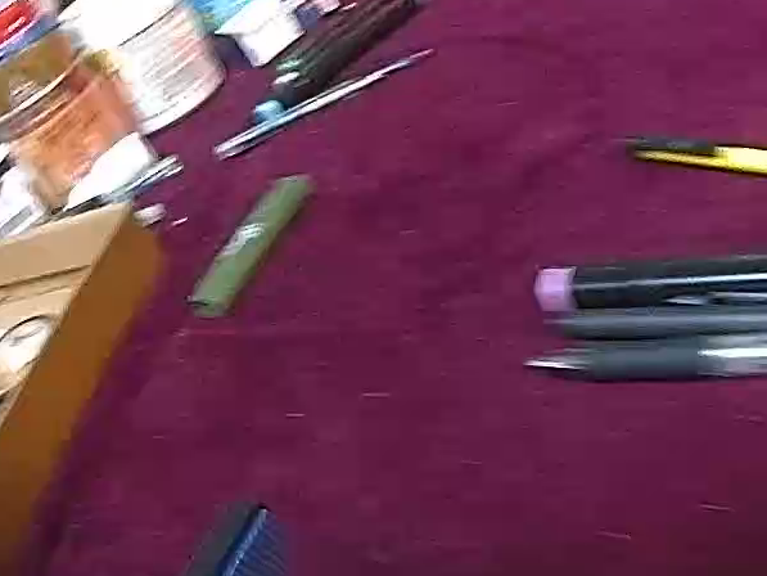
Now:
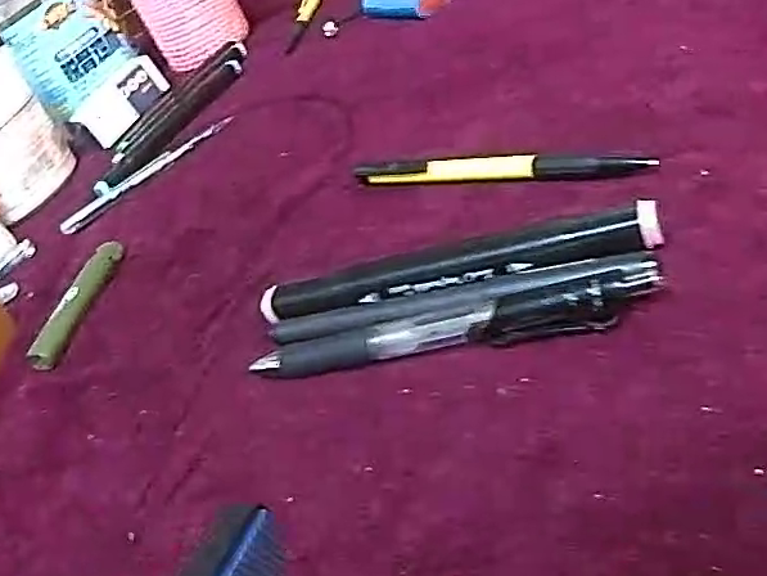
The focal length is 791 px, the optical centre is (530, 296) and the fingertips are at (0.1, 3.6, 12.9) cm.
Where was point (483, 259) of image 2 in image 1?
out of view
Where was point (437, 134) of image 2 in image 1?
[708, 112]
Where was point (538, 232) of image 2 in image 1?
out of view
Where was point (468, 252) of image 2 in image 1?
out of view
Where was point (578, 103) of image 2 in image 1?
out of view
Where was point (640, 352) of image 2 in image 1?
out of view
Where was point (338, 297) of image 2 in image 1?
[648, 293]
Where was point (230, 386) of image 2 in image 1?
[499, 377]
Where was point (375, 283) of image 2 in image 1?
[696, 283]
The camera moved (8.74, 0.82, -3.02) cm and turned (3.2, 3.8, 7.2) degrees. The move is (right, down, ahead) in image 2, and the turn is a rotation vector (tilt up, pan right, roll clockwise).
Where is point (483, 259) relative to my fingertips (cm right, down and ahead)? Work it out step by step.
In image 1: out of view, so can't triangulate
Estimated depth ≈ 25.5 cm
Right of the camera = (x − centre x) × depth ÷ focal length = (483 − 530) × 25.5 ÷ 791 = -1.5 cm
Down from the camera = (y − centre y) × depth ÷ focal length = (259 − 296) × 25.5 ÷ 791 = -1.2 cm
Offset = (right, down, depth) − fingertips = (-1.5, -1.2, 25.5) − (0.1, 3.6, 12.9) = (-1.6, -4.8, 12.6) cm
Between the fingers? no
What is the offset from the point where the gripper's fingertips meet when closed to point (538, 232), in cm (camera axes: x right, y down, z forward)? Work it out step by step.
In image 1: out of view, so can't triangulate
Estimated depth ≈ 25.3 cm
Right of the camera = (x − centre x) × depth ÷ focal length = (538 − 530) × 25.3 ÷ 791 = 0.3 cm
Down from the camera = (y − centre y) × depth ÷ focal length = (232 − 296) × 25.3 ÷ 791 = -2.0 cm
Offset = (right, down, depth) − fingertips = (0.3, -2.0, 25.3) − (0.1, 3.6, 12.9) = (0.2, -5.6, 12.4) cm
Between the fingers? no
